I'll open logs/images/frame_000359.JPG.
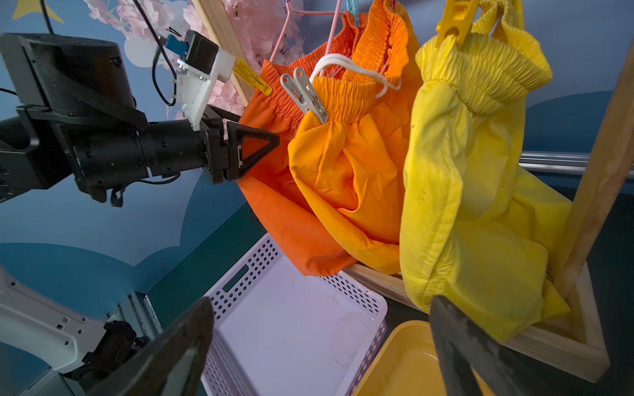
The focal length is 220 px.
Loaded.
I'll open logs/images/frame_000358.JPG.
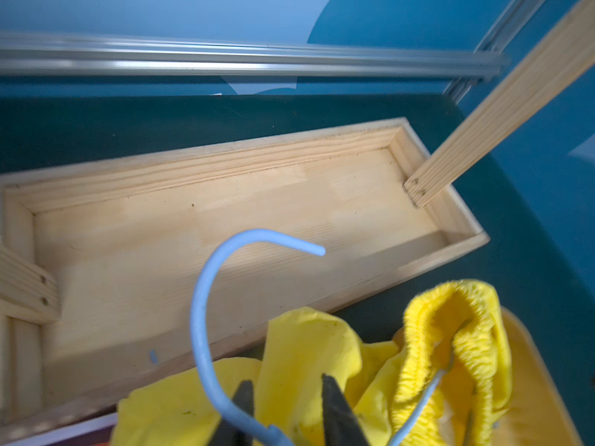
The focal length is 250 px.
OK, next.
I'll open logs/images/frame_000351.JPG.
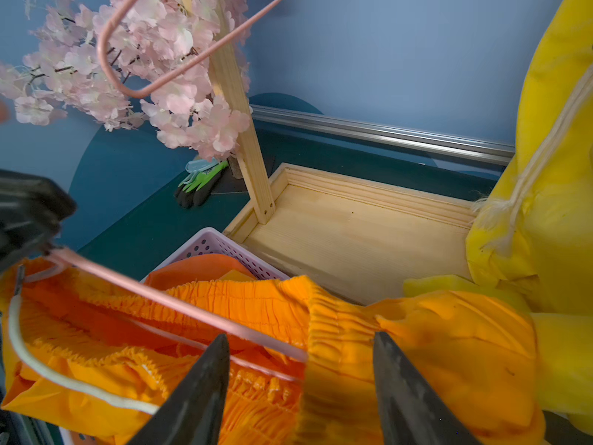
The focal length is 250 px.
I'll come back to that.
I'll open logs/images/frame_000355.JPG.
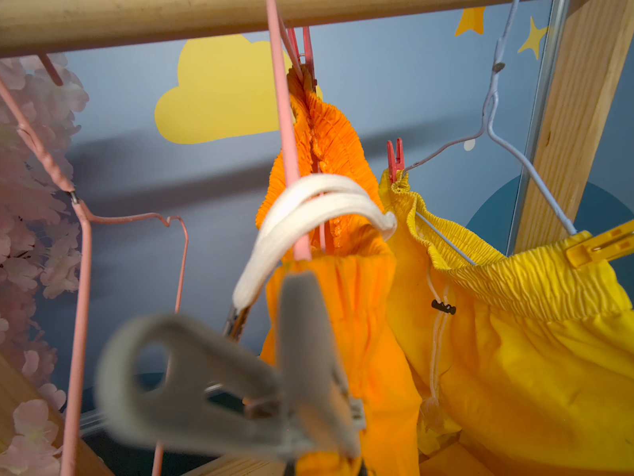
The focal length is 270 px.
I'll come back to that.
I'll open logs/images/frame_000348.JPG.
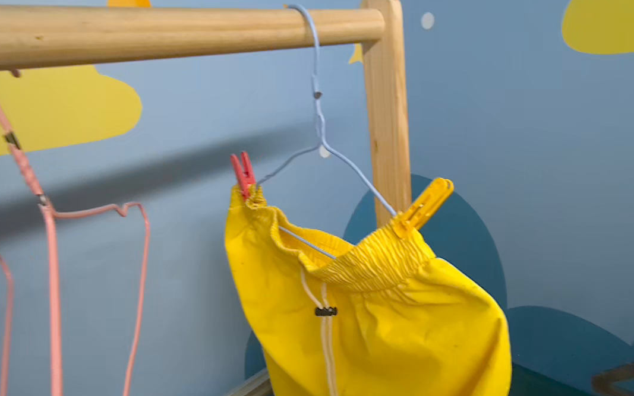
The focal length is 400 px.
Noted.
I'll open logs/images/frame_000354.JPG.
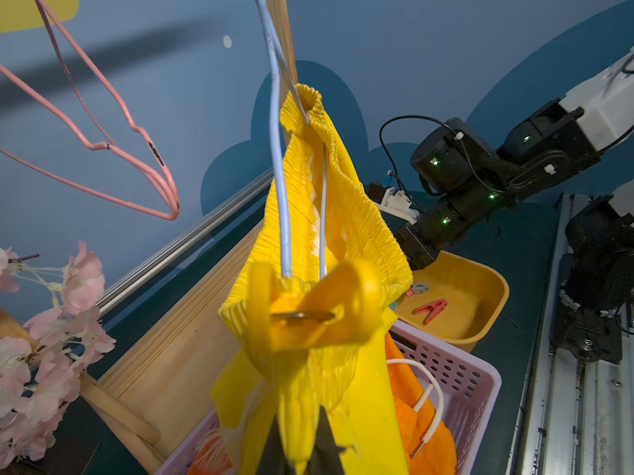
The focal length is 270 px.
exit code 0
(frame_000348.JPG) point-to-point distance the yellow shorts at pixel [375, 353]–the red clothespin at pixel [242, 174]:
24cm.
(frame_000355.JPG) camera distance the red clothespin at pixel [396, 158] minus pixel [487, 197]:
-21cm.
